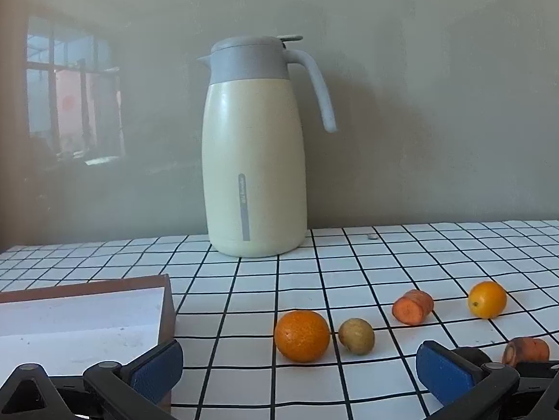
Q: What's the distance to the small green-brown fruit from the camera position? I need it in mm. Roughly is fine. Reply in plain English.
A: Close to 248 mm.
Q: Please tell me the depth of the yellow-orange citrus as seen from the camera. I need it in mm. Roughly is fine. Reply in plain English.
A: Roughly 275 mm from the viewpoint.
Q: Before the grasp: does the small green-brown fruit fit within a 14 mm grip aperture? Write 1 for yes and 0 for no.
A: 0
Q: Estimate depth: the tangerine. I need it in mm. Roughly is fine. Reply in plain English.
A: Depth: 240 mm.
Q: Who's farther from the camera here, the cream thermos jug or the brown box? Reply in plain English.
A: The cream thermos jug is further.
